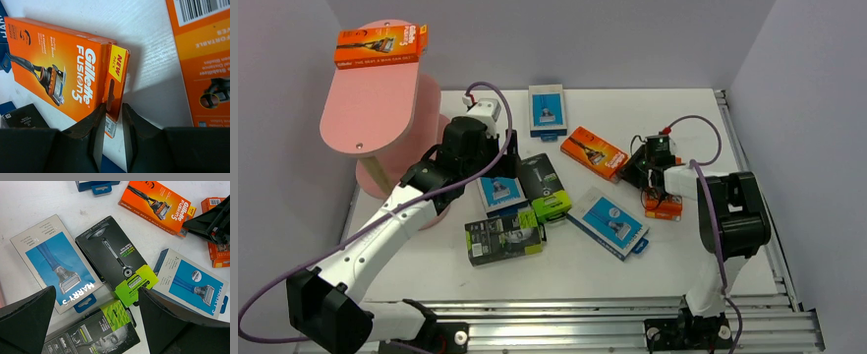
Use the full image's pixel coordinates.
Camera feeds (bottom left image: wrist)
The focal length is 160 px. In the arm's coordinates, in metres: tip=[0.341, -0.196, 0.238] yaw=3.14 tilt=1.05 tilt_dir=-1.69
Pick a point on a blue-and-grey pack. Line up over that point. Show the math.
Blue-and-grey pack: at (58, 274)
Where the gripper would land: (85, 292)
Gap right in the picture: about -0.057 m
Gap up in the picture: about 0.038 m
Picture right, in the arm's axes = (cos(yaw), sin(yaw)) = (cos(3.14), sin(3.14)) = (-1.000, 0.002)
Picture up, in the arm's axes = (-sin(yaw), cos(yaw)) = (-0.002, -1.000)
Move = gap right * picture right + gap up * picture up = -0.057 * (-1.000, 0.002) + 0.038 * (-0.002, -1.000) = (0.057, -0.038) m
Goal = tip + move = (0.341, -0.196) + (0.057, -0.038) = (0.398, -0.234) m
Length of the move = sqrt(0.057^2 + (-0.038)^2) = 0.069 m
Lined up to begin with (within 0.02 m)? 0.069 >= 0.02, so no
